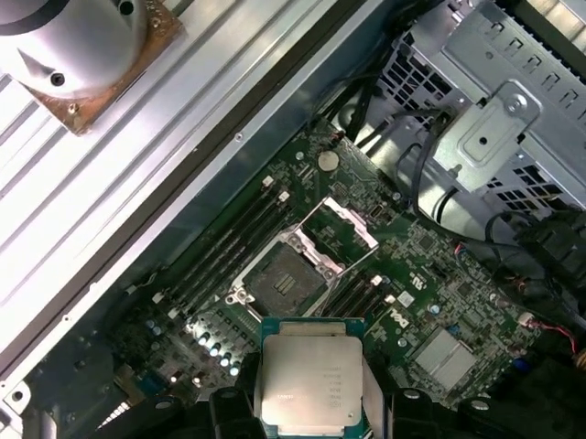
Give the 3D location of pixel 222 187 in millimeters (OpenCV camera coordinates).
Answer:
(-55, -29, 285)

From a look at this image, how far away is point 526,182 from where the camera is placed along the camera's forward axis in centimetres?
30.2

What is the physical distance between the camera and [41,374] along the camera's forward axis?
0.731 feet

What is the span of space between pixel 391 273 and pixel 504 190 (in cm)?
13.2

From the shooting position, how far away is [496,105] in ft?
0.890

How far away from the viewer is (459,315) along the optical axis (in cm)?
34.9

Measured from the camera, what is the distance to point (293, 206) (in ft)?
1.104

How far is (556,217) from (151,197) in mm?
306

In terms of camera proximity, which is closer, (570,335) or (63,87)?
(570,335)

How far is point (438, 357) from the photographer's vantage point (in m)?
0.337

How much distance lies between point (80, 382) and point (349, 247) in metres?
0.243

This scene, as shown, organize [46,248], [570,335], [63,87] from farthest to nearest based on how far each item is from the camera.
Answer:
[46,248] → [63,87] → [570,335]

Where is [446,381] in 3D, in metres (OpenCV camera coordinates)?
(0.145, 0.148, 0.339)

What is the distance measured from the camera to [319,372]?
6.01 inches

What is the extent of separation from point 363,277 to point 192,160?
20.6cm

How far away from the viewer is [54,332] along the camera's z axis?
0.647ft

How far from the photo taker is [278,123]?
27.1 cm

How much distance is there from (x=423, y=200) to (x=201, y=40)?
0.282 m

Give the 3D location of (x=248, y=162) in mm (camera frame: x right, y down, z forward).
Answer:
(-35, -50, 294)

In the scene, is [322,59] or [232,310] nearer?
[322,59]

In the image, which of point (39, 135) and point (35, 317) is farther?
point (39, 135)

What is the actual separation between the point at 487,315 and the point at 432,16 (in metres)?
0.271

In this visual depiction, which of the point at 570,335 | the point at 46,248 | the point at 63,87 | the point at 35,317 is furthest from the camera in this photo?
the point at 46,248
